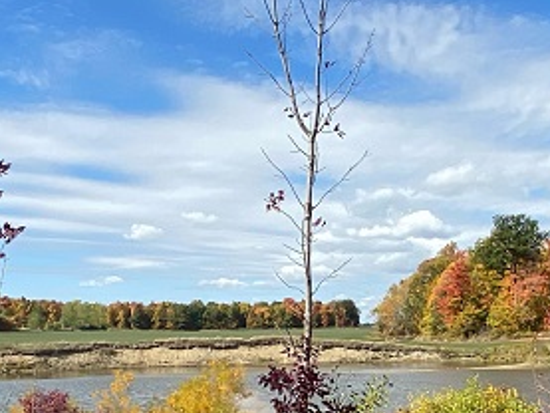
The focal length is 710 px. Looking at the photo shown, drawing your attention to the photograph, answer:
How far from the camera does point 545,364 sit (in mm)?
34956

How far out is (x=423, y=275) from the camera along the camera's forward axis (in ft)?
232

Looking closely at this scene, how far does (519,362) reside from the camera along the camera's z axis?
40.6 meters

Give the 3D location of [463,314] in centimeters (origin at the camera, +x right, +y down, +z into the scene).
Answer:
(1545, 881, 5672)

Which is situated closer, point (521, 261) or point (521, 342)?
point (521, 342)

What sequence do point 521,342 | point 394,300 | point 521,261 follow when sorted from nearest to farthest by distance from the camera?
point 521,342 → point 521,261 → point 394,300

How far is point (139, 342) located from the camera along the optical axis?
4735 centimetres

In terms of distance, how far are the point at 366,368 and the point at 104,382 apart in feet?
56.6

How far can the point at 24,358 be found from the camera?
43.3 metres

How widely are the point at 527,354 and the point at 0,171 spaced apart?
126ft

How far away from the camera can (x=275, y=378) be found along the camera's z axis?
18.8 feet

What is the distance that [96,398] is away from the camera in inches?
581

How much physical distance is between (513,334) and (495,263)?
1137cm

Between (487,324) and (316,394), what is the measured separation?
173 feet

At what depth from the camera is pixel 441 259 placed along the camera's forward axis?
71.0 m

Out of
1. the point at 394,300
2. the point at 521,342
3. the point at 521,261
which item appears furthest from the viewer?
the point at 394,300

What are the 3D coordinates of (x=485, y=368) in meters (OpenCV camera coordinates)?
(11.83, 9.05, 38.82)

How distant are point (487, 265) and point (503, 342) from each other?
37.3 feet

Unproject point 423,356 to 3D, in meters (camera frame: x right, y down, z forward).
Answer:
(10.18, 10.16, 47.40)

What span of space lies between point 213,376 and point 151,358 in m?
31.4

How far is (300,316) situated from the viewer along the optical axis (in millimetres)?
6730

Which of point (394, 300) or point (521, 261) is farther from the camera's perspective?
point (394, 300)
